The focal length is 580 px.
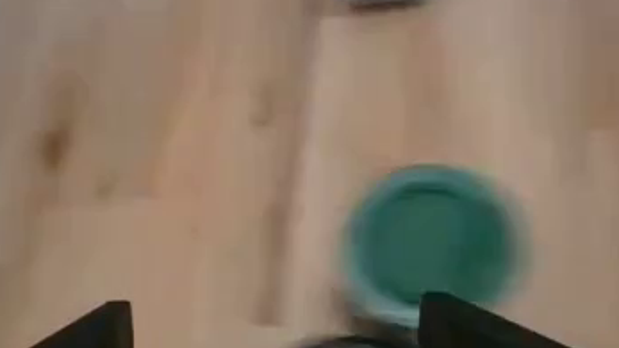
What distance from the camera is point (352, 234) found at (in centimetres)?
15.1

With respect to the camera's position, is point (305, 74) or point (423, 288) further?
point (305, 74)

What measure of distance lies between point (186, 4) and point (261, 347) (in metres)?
0.202

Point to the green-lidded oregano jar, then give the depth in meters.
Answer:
[434, 241], 0.149 meters

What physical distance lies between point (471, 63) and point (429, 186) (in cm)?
15.7

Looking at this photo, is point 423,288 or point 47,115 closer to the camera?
point 423,288

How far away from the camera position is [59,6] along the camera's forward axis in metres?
0.352

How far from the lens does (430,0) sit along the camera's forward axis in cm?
31.5

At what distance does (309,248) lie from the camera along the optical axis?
264 millimetres

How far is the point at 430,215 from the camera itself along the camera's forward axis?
15.3 cm

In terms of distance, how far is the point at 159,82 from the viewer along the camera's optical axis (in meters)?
0.316

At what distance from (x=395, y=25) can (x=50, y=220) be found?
0.670ft

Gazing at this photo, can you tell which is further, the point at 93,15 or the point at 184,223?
the point at 93,15

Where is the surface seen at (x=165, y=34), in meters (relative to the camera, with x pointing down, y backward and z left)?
(-0.079, -0.330, 0.083)

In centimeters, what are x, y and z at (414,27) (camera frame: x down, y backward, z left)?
(-7.3, -30.9, -5.1)

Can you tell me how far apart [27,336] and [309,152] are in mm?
164

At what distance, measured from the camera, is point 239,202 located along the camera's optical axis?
278 millimetres

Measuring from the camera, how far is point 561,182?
0.265 meters
